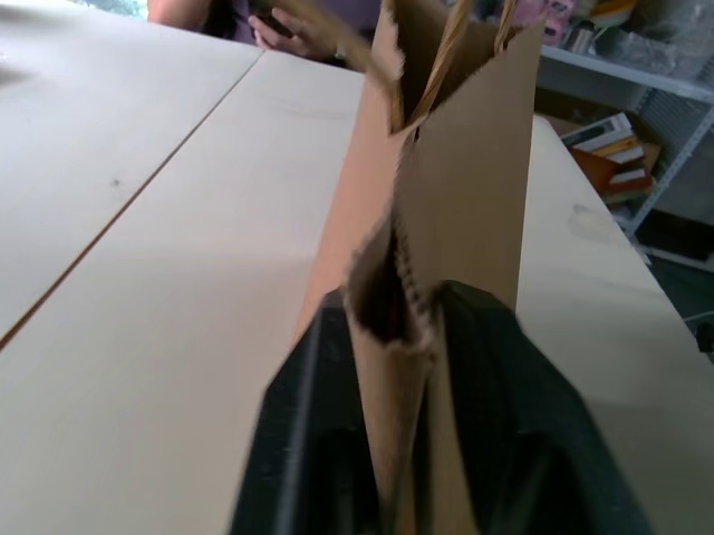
the spot at pixel 44,258 depth (from camera) = 9 inches
distant one of the spot at pixel 298,353, the spot at pixel 84,297 = The spot at pixel 84,297
range to the spot at pixel 688,362 = 11 inches
camera-to-spot at pixel 211,110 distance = 16 inches
spatial distance the spot at pixel 115,280 to the spot at pixel 688,362 = 13 inches
depth of the spot at pixel 115,260 = 9 inches
